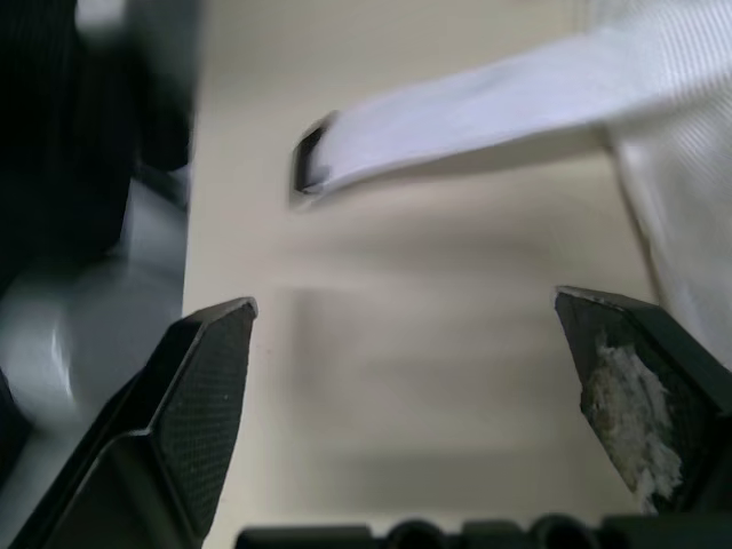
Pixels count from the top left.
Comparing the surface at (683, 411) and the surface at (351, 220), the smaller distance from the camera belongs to the surface at (683, 411).
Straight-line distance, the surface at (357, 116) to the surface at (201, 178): 5.1 centimetres.
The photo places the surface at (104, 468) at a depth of 5.6 centimetres.
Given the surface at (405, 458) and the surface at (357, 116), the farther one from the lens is the surface at (357, 116).
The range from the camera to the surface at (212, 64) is 14.5 centimetres.
